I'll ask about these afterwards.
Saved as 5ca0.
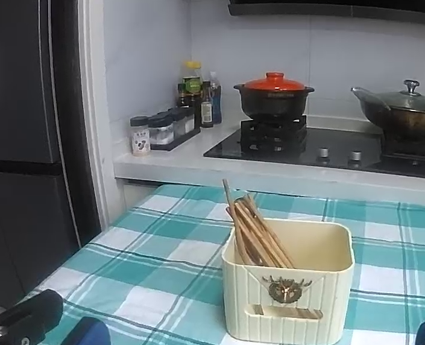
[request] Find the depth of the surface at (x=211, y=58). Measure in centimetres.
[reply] 143.6 centimeters
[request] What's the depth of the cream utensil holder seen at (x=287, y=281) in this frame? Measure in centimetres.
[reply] 40.2 centimeters
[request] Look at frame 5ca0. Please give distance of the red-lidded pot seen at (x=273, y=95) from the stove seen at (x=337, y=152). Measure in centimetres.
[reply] 25.0 centimeters
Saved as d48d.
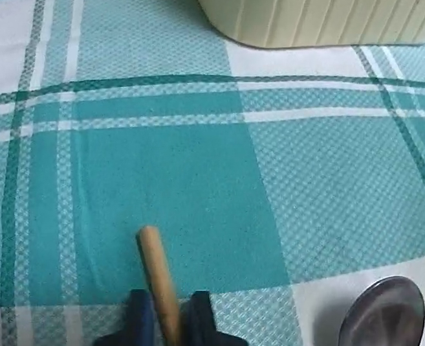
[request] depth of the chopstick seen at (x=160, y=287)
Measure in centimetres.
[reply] 12.0 centimeters
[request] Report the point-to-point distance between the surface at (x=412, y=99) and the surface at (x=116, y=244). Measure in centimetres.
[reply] 16.6 centimeters
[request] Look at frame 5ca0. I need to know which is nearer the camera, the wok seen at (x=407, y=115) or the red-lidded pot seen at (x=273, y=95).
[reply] The wok
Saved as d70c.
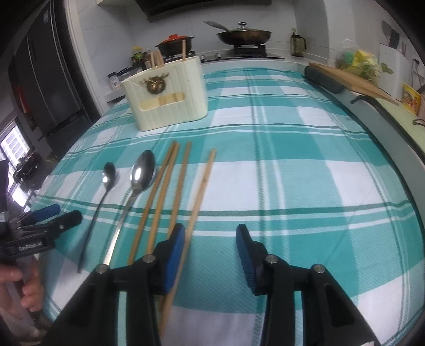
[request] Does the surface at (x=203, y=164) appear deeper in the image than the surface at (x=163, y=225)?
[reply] Yes
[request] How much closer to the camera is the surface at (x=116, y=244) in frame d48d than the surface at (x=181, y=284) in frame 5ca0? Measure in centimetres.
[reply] 45.4 centimeters
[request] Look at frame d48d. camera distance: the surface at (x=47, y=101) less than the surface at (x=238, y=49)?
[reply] Yes
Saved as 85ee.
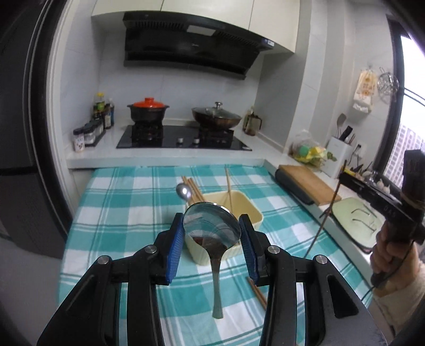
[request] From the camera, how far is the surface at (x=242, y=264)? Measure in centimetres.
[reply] 37.1 centimeters
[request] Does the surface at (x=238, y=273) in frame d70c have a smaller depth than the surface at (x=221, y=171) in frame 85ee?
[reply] Yes
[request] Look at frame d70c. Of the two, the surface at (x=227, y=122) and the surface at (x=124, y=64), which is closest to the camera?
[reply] The surface at (x=227, y=122)
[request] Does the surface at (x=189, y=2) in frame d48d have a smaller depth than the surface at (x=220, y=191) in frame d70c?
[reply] No
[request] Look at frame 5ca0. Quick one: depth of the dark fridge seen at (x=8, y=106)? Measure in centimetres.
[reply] 108.7 centimeters
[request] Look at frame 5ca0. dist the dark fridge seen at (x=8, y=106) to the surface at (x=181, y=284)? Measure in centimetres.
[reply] 90.2 centimeters
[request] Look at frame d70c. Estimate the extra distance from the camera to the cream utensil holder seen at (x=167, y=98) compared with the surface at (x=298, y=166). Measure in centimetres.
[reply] 8.7 centimeters
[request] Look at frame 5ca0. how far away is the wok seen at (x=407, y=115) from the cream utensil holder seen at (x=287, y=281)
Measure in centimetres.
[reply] 69.2 centimeters
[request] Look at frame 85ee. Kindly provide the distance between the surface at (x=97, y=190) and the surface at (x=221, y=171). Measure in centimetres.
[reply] 54.4 centimeters
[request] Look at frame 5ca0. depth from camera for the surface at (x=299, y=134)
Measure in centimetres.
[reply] 113.3 centimeters
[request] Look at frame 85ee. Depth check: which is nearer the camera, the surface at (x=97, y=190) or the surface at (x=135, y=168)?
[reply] The surface at (x=97, y=190)
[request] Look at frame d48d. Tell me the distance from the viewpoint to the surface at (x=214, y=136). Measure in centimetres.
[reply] 15.9 centimeters
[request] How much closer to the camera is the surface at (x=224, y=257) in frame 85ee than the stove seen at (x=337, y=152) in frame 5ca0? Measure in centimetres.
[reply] 65.9 centimeters
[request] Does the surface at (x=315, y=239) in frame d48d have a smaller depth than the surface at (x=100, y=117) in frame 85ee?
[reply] Yes
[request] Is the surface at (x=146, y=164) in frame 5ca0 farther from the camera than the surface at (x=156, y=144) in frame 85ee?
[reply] Yes
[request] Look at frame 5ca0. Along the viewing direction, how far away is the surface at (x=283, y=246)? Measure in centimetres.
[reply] 51.6 centimeters
